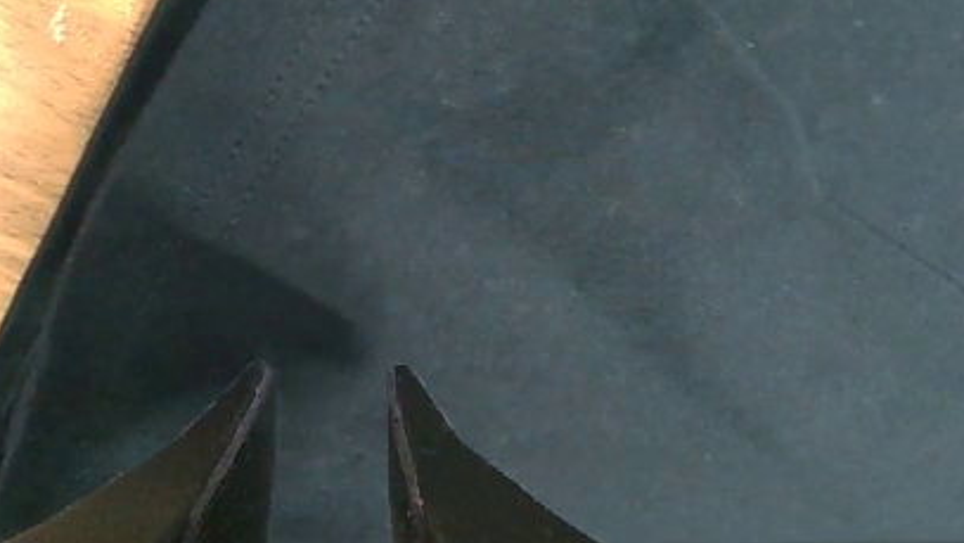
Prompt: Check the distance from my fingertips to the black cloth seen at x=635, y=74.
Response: 0.073 m.

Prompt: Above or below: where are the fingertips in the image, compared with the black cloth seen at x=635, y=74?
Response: Below.

